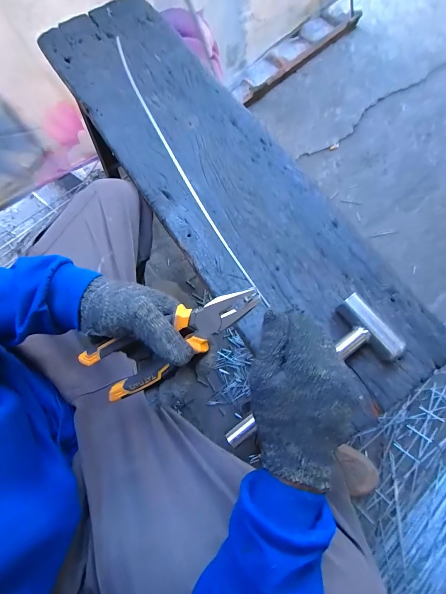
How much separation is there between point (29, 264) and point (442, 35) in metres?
1.632

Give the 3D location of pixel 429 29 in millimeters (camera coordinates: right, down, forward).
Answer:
(788, -1020, 1145)

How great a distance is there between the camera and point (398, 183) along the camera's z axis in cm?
94.9

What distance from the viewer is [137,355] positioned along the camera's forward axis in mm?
332

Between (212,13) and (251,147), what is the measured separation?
26.67 inches

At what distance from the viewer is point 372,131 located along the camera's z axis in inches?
39.92

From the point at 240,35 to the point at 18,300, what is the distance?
3.640ft

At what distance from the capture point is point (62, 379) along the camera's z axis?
37.2 centimetres

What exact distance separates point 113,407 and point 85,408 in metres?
0.032

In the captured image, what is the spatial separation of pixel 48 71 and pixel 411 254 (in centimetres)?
113.2

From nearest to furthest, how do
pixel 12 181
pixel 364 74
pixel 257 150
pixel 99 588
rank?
pixel 99 588 < pixel 257 150 < pixel 12 181 < pixel 364 74

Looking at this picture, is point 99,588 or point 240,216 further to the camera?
point 240,216

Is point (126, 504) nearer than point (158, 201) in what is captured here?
Yes

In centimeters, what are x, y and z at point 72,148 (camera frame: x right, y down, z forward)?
(-47.9, -47.5, 95.8)

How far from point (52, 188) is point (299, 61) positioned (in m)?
0.993

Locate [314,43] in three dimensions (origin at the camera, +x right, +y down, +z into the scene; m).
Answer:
(0.343, -0.948, 1.123)

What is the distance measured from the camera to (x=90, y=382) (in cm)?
38.8

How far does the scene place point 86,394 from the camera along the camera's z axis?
37.3 centimetres

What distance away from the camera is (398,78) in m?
1.081

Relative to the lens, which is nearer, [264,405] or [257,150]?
[264,405]

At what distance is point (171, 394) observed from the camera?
301 millimetres

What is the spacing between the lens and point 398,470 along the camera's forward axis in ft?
2.332

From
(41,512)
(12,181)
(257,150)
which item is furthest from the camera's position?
(12,181)
